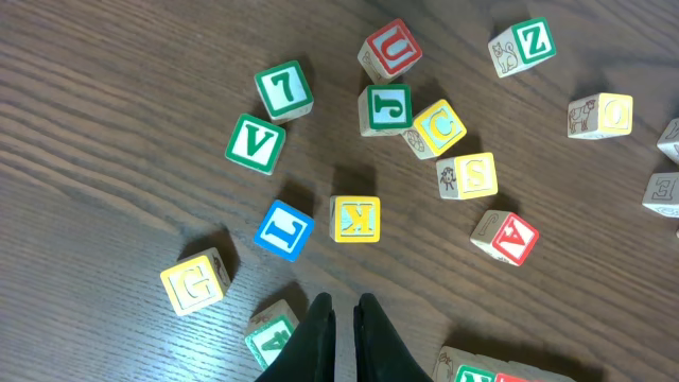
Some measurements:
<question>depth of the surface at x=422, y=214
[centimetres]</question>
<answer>26.5 cm or so.</answer>
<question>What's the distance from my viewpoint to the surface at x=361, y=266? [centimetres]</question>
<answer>25.8 cm or so.</answer>
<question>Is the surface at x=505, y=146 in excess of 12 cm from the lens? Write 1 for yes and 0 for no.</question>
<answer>1</answer>
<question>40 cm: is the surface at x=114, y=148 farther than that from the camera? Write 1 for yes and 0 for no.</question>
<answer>0</answer>
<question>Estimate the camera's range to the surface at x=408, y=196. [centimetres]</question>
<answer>About 26.4 cm.</answer>
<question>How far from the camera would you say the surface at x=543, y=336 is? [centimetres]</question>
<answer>I'd say 28.3 cm.</answer>
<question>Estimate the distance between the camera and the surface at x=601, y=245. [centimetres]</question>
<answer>I'd estimate 29.1 cm.</answer>
